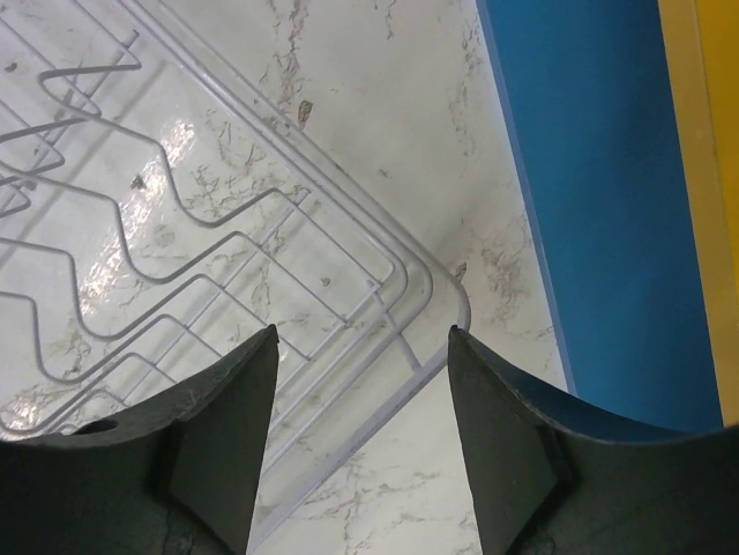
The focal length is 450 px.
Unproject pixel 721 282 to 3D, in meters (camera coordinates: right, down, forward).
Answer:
(0.106, 0.001, 0.134)

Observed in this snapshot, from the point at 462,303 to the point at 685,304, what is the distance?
0.439ft

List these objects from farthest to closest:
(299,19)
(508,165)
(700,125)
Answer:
(508,165), (299,19), (700,125)

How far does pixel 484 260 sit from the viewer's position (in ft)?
0.89

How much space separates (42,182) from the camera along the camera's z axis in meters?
0.25

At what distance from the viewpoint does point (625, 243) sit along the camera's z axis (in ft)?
0.86

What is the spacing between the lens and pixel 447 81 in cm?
24.9

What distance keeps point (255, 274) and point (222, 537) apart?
0.18 m

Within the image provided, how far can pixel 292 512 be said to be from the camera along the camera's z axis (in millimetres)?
299

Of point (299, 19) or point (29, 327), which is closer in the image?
point (299, 19)

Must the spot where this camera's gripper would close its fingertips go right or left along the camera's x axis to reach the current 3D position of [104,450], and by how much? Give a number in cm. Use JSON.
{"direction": "left", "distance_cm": 3.1}

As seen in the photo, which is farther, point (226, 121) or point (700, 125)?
point (226, 121)

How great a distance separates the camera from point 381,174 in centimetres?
25.7

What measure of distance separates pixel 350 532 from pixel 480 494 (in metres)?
0.23

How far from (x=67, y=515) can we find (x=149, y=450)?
0.042 ft

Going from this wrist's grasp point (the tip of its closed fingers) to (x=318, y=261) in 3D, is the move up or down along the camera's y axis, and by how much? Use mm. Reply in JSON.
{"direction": "up", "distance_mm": 30}

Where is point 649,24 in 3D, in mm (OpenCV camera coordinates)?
(150, -135, 237)

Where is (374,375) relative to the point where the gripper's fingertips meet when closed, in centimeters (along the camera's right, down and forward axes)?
(0.6, 4.0, 13.3)

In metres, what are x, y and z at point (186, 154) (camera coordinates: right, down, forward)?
(-0.101, -0.069, 0.250)

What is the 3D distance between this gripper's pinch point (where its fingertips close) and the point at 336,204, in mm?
128

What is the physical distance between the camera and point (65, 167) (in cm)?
24.8

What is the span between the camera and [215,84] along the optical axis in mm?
243

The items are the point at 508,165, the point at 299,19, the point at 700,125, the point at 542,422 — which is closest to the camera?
the point at 542,422

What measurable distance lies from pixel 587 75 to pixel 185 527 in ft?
0.89

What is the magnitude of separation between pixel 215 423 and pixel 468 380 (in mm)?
65

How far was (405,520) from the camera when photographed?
1.000 ft
